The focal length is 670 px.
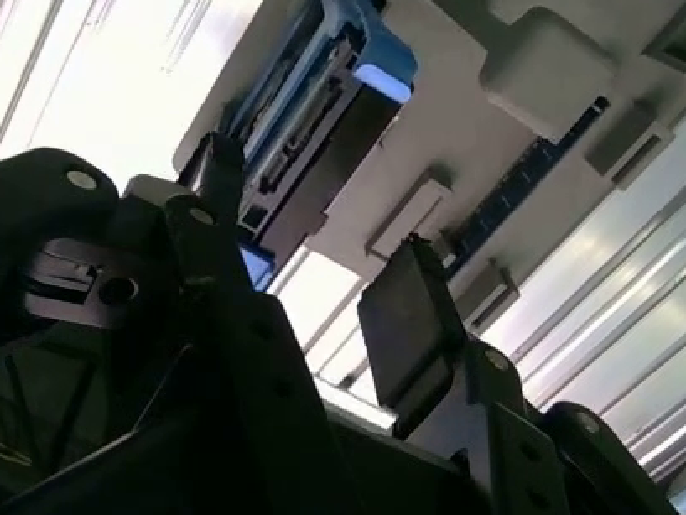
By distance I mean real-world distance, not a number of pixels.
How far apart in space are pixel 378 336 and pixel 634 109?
0.264 metres

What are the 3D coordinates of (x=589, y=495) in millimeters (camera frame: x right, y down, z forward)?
(39, 38, 110)

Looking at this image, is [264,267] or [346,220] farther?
[346,220]

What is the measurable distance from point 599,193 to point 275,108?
224 mm

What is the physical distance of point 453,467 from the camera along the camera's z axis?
0.097 m

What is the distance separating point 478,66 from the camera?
13.25 inches

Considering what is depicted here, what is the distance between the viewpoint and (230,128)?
0.335 metres

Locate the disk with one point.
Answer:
(307, 146)

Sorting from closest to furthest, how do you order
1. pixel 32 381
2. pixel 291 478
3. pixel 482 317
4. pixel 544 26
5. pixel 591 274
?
1. pixel 291 478
2. pixel 544 26
3. pixel 482 317
4. pixel 591 274
5. pixel 32 381

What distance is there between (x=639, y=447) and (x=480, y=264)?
209 mm

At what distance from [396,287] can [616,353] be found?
0.346m

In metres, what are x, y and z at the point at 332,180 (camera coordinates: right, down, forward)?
(-0.003, -0.023, 0.202)

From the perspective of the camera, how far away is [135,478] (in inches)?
2.70

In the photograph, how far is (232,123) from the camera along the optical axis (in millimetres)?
335

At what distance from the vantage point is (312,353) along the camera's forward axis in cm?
43.4

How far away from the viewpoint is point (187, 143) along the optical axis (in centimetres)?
35.0

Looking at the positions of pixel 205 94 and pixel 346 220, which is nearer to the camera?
pixel 205 94

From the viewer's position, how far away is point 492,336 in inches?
17.14
